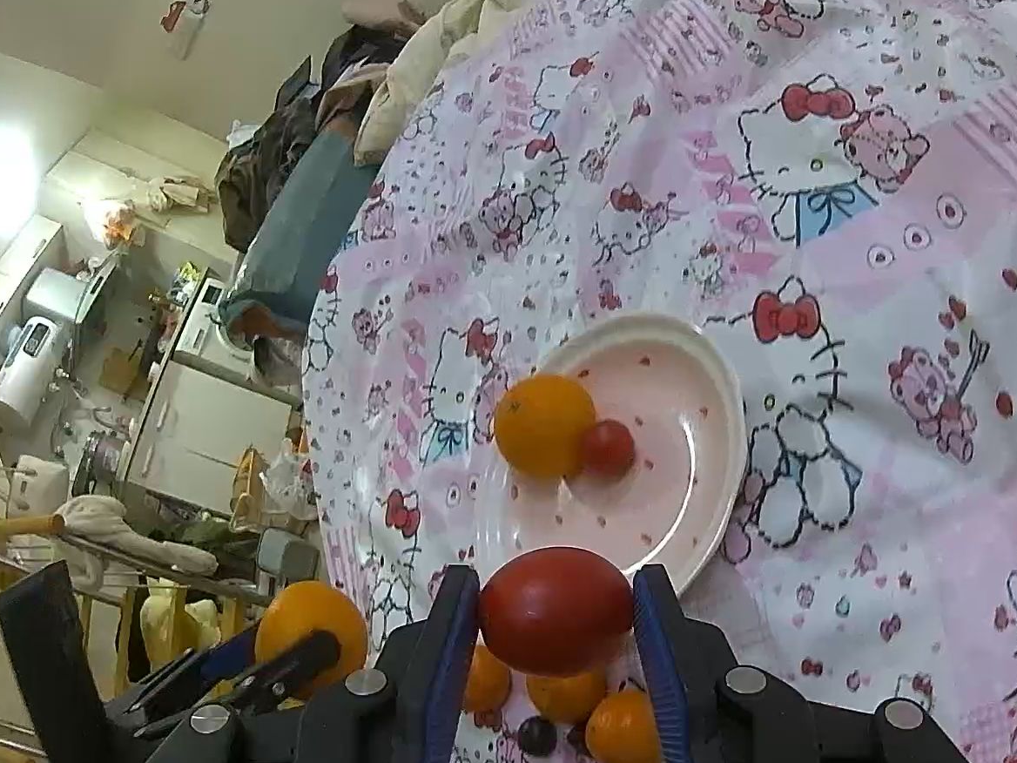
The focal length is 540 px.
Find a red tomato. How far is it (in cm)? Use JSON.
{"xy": [555, 619], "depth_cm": 10.8}
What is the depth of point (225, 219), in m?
0.812
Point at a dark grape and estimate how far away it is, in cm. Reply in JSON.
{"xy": [535, 735], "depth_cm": 27.4}
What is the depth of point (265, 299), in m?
0.538
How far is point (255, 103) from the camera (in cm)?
121.0
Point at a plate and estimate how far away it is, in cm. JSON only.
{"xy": [699, 423], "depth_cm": 27.6}
